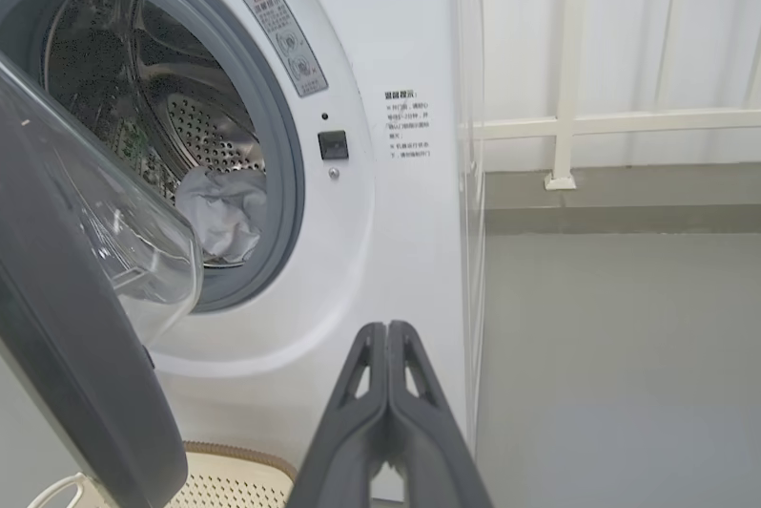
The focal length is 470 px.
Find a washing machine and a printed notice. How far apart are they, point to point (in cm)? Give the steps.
Washing machine: at (247, 44), depth: about 32.1 cm
Printed notice: at (408, 118), depth: about 30.6 cm
Gap across the image: about 12.3 cm
Depth gap = 32.1 - 30.6 = 1.5 cm
Straight-line distance = sqrt(gap across the image^2 + depth gap^2) = sqrt(12.3^2 + 1.5^2) = 12.4 cm
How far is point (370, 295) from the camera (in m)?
0.389
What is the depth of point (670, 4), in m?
0.890
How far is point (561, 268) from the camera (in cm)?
95.9
